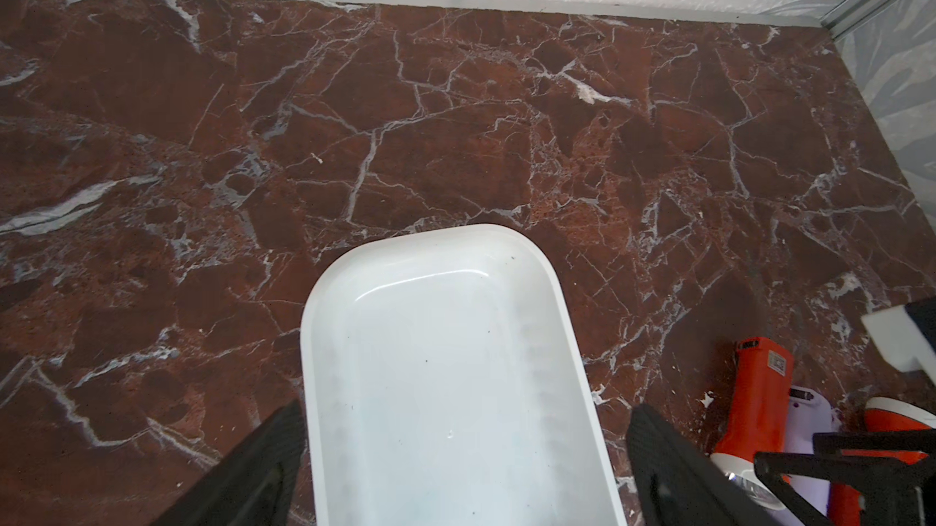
**Question:** How far left or right of the fingertips is the shallow white plastic tray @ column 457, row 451 (millimetres)? Roughly is fine.
**Answer:** 5 left

**Question:** Tell me the up/down offset of the shallow white plastic tray relative to the end effector's line of sight in the wrist image. Report lengths in millimetres. Roughly is fine.
**Answer:** 173 down

**Question:** Say the depth of the shallow white plastic tray. Report lengths in millimetres. Roughly is fine.
**Answer:** 264

